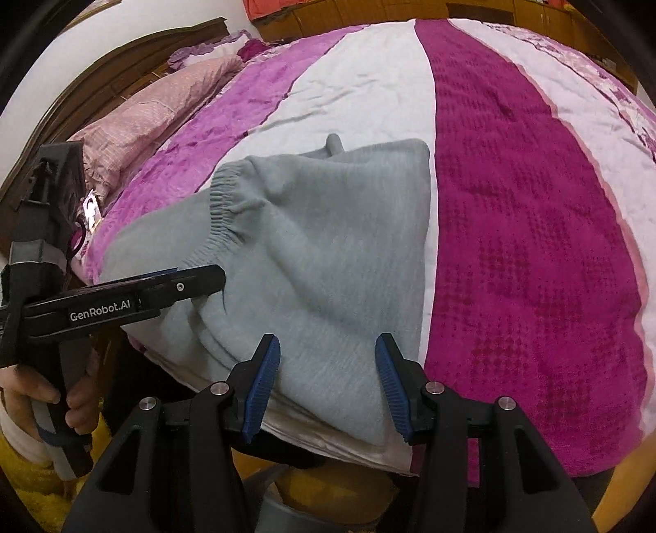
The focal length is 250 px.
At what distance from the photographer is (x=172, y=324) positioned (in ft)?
0.579

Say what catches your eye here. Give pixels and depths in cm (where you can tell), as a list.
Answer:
- pink pillow (164,111): 52.8 cm
- dark headboard (103,82)

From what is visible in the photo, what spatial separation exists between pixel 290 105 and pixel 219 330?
15.18 inches

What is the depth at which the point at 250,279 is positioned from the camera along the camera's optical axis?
160 mm

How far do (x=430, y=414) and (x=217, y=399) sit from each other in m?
0.069

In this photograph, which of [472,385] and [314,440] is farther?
[314,440]

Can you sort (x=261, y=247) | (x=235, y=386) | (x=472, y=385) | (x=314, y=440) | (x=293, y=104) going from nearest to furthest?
(x=235, y=386)
(x=472, y=385)
(x=314, y=440)
(x=261, y=247)
(x=293, y=104)

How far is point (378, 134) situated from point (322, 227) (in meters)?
0.144

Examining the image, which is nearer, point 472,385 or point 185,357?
point 472,385

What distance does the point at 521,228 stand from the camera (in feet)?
0.423

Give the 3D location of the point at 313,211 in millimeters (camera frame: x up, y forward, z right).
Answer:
(38, 150, -9)

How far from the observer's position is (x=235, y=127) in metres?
0.393

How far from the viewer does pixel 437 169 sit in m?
0.172

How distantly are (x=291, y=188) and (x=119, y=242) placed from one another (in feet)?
1.088

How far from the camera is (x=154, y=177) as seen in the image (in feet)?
1.409

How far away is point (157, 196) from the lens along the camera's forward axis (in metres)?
0.329

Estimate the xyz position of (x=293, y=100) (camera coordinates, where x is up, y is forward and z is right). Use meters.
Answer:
(0.309, 0.368, -0.061)

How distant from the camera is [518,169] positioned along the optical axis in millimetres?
147
